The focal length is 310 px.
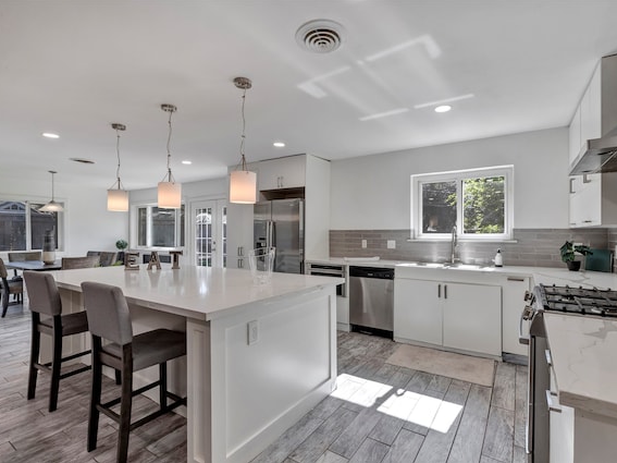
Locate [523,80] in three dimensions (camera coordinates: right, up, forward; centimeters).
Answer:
(153, 107, 215)

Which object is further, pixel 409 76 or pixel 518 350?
pixel 518 350

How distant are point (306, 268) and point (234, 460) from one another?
8.90ft

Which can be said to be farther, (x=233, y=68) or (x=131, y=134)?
(x=131, y=134)

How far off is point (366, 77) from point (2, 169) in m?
6.59

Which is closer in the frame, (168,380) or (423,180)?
(168,380)

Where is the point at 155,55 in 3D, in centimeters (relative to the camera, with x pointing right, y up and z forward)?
(-93, 108, 196)

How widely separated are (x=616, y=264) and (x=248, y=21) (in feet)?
11.3

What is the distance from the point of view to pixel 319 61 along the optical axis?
6.50 feet

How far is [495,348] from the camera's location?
117 inches

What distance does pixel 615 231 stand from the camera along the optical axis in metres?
2.63

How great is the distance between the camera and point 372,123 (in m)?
3.10

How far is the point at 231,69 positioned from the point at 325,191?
107 inches

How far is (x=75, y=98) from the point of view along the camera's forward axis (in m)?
2.63

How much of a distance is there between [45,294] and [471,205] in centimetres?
410

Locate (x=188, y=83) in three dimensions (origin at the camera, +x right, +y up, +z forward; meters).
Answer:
(-0.86, 1.07, 2.32)

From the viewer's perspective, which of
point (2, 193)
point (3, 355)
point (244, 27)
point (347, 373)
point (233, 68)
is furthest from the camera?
point (2, 193)

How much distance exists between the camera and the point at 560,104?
250 centimetres

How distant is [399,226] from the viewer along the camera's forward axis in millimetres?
4108

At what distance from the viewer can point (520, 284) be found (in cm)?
286

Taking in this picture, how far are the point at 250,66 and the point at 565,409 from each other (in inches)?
89.9

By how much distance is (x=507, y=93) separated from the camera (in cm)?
235

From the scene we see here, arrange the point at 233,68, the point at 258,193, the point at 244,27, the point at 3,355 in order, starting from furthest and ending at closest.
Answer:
the point at 258,193
the point at 3,355
the point at 233,68
the point at 244,27
